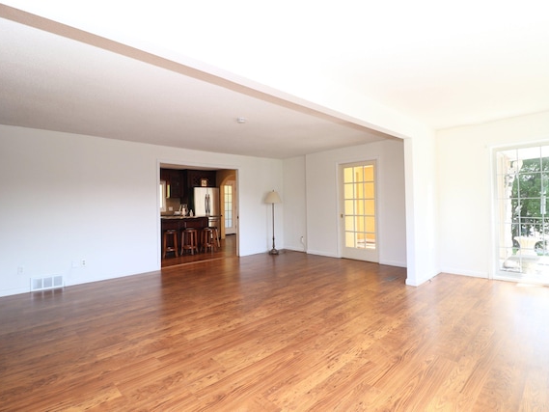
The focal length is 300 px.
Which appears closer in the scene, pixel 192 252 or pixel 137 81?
pixel 137 81

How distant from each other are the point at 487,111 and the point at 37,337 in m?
5.84

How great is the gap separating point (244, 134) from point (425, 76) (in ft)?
9.53

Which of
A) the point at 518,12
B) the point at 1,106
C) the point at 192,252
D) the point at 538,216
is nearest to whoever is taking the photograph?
the point at 518,12

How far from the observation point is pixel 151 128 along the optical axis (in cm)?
457

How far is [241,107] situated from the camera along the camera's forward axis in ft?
11.8

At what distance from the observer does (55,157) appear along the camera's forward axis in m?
4.74

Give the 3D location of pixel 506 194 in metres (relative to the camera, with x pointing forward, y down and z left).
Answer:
(4.51, -0.18, -3.52)

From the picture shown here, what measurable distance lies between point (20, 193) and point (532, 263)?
752 cm

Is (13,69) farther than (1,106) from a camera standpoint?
No

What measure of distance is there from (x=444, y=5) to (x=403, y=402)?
247cm

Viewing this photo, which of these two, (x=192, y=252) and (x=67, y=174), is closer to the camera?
(x=67, y=174)

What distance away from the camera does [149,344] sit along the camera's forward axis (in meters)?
2.73

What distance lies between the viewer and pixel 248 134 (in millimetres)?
5021

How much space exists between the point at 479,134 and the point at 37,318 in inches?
252

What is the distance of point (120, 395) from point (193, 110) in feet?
9.68

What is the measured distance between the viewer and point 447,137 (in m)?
4.92

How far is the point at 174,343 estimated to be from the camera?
2736 millimetres

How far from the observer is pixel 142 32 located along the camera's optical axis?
165 centimetres

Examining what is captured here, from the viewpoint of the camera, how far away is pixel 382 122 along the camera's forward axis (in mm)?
3683

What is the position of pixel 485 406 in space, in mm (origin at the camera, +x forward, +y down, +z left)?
(1808, 1222, -1288)

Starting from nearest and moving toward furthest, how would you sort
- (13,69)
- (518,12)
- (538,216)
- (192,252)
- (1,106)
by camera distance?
1. (518,12)
2. (13,69)
3. (1,106)
4. (538,216)
5. (192,252)

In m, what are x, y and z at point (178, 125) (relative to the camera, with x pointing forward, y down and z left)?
(4.40, -1.16, 1.39)
